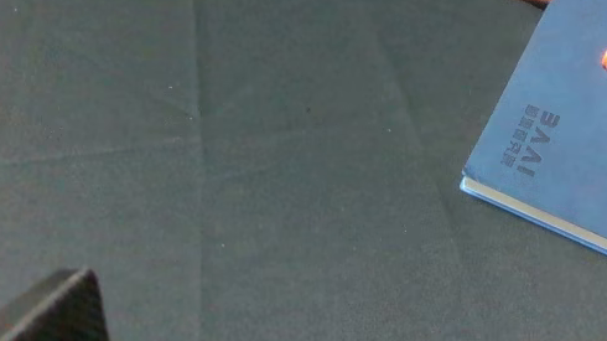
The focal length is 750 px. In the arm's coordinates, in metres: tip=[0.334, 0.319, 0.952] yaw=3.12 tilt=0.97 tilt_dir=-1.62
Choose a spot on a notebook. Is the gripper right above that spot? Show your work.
Notebook: pixel (575, 153)
Going straight down, the gripper lands: below the image
Offset right in the image ≈ 0.102 m
Offset up in the image ≈ 0.152 m
Image right, in the arm's axes = (cos(yaw), sin(yaw)) = (cos(3.12), sin(3.12)) = (-1.000, 0.022)
Image up, in the arm's axes = (-sin(yaw), cos(yaw)) = (-0.022, -1.000)
Move = offset right · image right + offset up · image up = 0.102 · (-1.000, 0.022) + 0.152 · (-0.022, -1.000) = (-0.105, -0.150) m
Target = tip + move = (0.334, 0.319) + (-0.105, -0.150) = (0.229, 0.169) m
Distance to move = √((-0.105)² + (-0.150)²) = 0.183 m
Lined up (within 0.02 m)? 0.183 ≥ 0.02, so no
